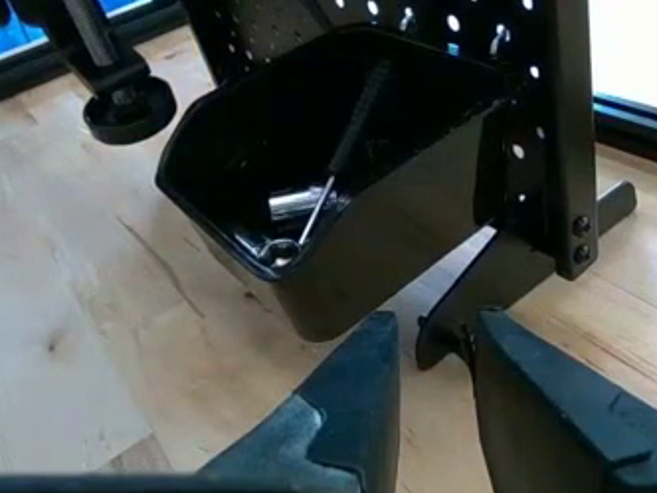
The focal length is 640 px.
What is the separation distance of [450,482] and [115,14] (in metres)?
0.67

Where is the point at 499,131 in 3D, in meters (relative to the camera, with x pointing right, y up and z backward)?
(0.062, 0.041, -0.226)

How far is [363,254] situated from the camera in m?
0.21

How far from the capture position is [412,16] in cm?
25.1

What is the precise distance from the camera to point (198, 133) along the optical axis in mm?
255

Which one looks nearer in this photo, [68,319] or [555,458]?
[555,458]

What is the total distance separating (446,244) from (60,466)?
176 millimetres

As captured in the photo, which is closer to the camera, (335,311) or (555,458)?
(555,458)

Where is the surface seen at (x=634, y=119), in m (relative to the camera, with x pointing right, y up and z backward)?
(0.165, 0.068, -0.332)

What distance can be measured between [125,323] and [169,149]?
0.364 ft

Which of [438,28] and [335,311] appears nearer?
[335,311]

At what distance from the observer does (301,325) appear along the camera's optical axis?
215 millimetres

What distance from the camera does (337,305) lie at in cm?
21.6

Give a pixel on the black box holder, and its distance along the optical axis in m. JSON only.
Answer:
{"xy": [349, 266], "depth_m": 0.208}

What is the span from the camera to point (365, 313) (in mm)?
232

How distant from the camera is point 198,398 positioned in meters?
0.27

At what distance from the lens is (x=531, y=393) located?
0.07m

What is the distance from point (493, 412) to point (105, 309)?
11.12 inches
